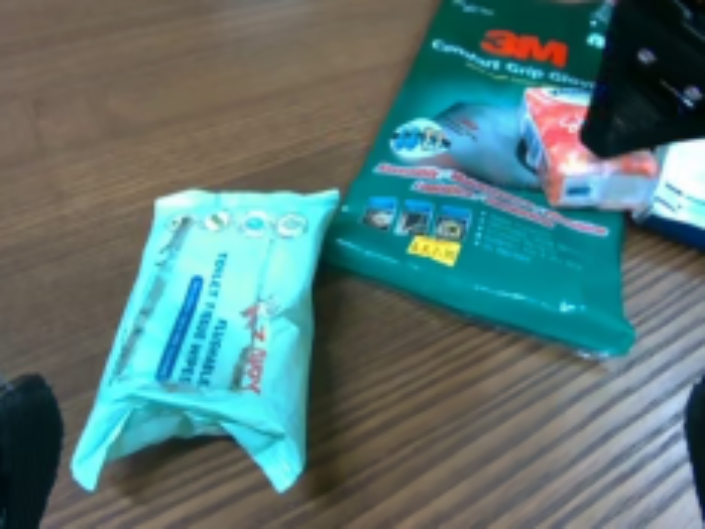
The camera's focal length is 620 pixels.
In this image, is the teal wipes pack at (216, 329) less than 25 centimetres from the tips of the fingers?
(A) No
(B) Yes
(B) Yes
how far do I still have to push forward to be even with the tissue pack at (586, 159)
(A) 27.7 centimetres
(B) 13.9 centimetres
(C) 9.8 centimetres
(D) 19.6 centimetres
(D) 19.6 centimetres
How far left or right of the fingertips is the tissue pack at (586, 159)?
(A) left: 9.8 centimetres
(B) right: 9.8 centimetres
(B) right: 9.8 centimetres
